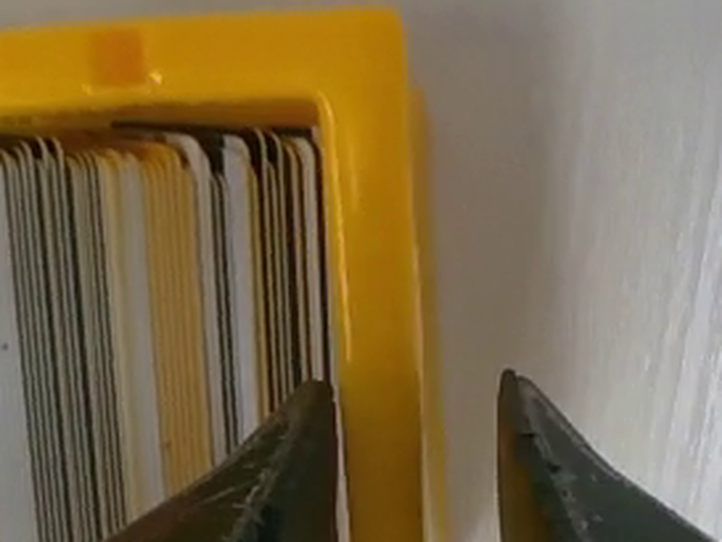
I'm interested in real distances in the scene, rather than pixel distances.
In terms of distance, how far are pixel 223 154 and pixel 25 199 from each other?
0.03 meters

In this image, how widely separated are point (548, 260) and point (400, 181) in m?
0.08

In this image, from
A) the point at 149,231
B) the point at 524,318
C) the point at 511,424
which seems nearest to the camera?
the point at 511,424

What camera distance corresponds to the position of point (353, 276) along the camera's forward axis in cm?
13.1

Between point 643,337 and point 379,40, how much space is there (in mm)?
97

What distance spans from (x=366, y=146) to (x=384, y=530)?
0.05m

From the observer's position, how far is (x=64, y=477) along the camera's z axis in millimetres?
182

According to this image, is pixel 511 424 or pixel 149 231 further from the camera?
pixel 149 231

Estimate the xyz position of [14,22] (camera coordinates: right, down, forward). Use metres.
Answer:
(-0.068, -0.050, 0.211)

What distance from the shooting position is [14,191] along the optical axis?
0.567 ft

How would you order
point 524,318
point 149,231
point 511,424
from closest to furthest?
point 511,424, point 149,231, point 524,318

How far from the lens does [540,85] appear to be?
0.19m

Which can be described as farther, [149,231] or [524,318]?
[524,318]

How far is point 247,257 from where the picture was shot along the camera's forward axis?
16.9 cm

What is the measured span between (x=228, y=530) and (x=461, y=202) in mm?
118

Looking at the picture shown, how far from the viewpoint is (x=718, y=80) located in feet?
0.61

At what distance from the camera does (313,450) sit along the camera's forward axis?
12.1 cm

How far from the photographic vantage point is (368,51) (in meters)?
0.13

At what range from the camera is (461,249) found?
0.20 metres

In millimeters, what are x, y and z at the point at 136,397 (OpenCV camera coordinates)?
(-37, 21, 177)

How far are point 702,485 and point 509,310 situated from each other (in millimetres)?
52

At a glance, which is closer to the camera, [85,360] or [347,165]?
[347,165]

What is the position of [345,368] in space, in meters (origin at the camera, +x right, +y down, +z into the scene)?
(-0.002, 0.012, 0.133)
